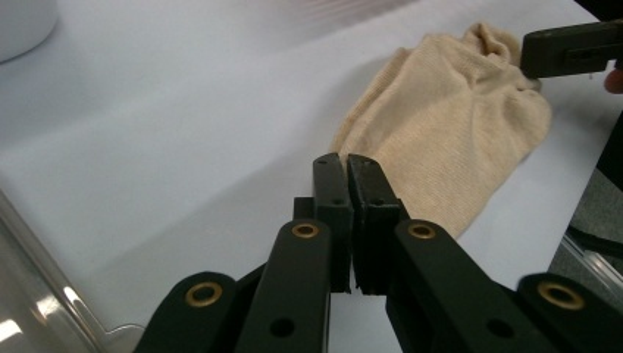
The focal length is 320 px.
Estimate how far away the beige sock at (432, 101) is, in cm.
16.9
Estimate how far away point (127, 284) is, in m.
0.09
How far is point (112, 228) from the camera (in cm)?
9.9
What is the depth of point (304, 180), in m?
0.13
